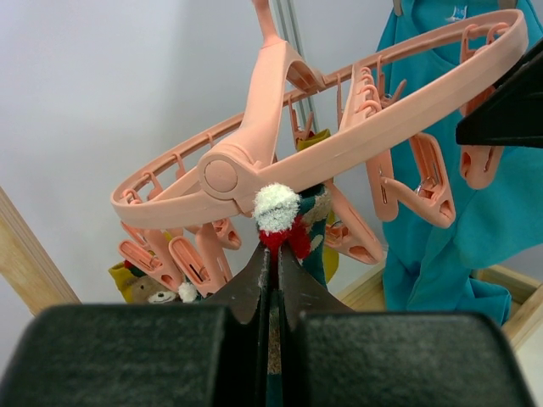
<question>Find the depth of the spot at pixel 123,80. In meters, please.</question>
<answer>About 0.488 meters.</answer>
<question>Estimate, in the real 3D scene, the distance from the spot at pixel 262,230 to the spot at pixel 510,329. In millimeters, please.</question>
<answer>About 485 millimeters.</answer>
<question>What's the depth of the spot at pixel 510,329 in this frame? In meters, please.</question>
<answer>About 0.453 meters.</answer>
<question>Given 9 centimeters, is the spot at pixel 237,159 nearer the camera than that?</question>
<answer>No.</answer>
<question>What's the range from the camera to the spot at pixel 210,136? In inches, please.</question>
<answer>About 13.8 inches.</answer>
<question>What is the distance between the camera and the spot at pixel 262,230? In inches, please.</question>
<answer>About 5.3 inches.</answer>
